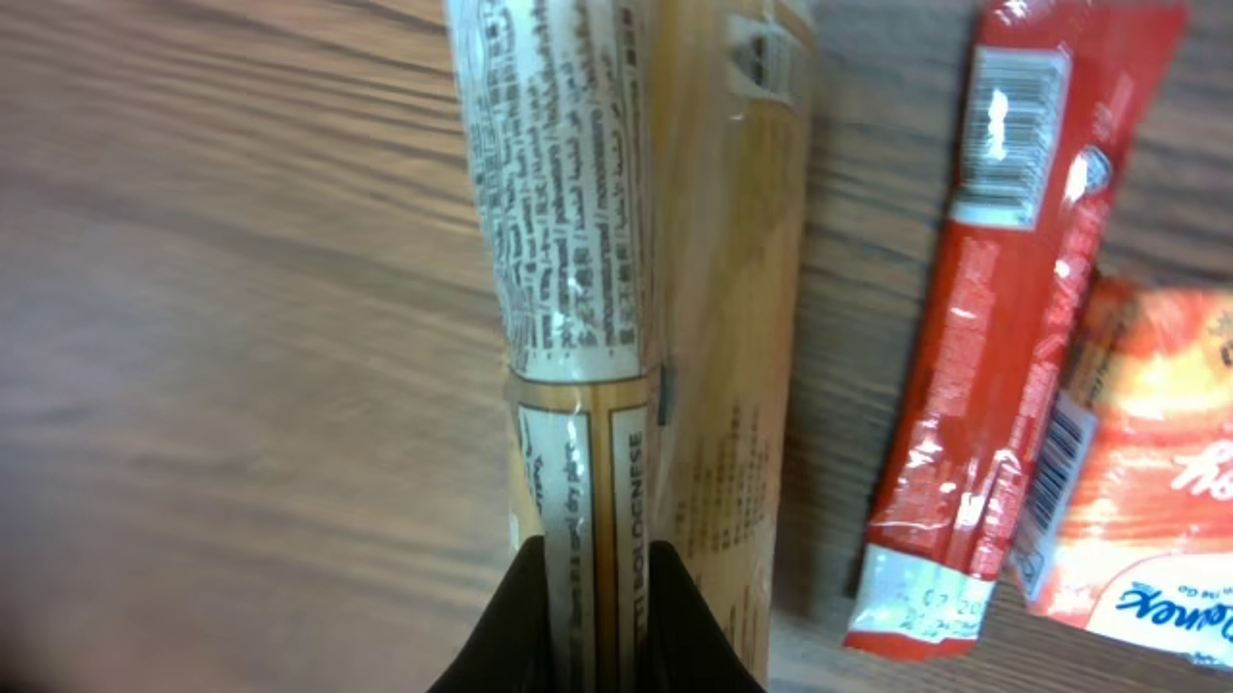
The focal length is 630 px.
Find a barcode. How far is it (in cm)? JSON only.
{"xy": [1016, 97], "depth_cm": 12.2}
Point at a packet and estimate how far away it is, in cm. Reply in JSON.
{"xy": [1072, 54], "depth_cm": 11.8}
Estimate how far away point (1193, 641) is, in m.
0.134
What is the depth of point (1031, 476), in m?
0.140
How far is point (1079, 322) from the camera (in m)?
0.129
